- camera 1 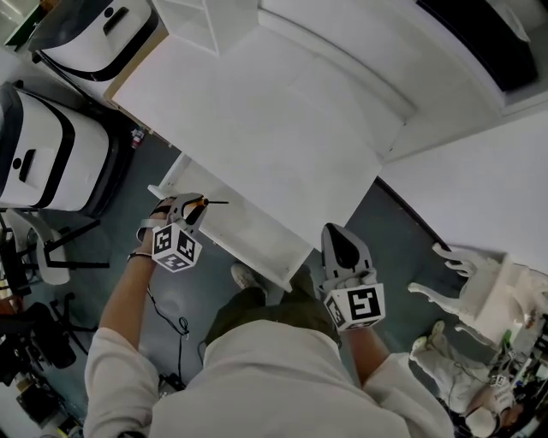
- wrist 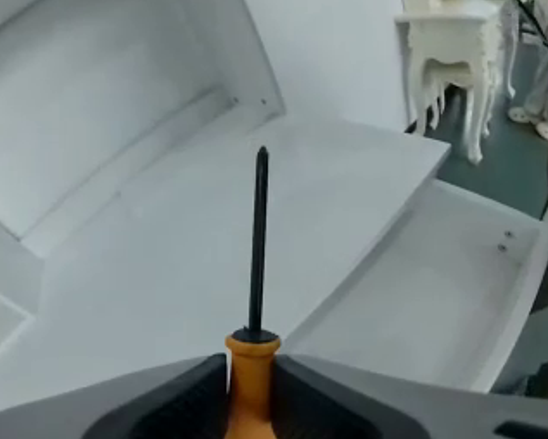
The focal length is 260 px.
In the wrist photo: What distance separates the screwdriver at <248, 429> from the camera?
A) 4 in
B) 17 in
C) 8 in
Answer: A
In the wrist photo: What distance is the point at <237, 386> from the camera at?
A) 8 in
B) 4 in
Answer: B
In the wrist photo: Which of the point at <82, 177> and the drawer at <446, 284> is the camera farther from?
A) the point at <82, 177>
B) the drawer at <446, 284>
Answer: A
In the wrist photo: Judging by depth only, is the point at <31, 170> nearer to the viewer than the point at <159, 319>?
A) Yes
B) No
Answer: B
